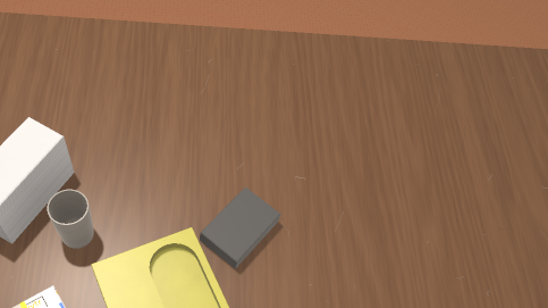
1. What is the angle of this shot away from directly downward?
35 degrees
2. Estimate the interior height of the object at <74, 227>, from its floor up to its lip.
43 millimeters
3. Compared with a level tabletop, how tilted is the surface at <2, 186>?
0 degrees
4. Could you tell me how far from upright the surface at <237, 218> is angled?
90 degrees
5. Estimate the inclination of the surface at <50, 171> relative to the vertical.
0 degrees
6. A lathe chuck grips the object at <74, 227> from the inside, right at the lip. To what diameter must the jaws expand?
28 millimeters
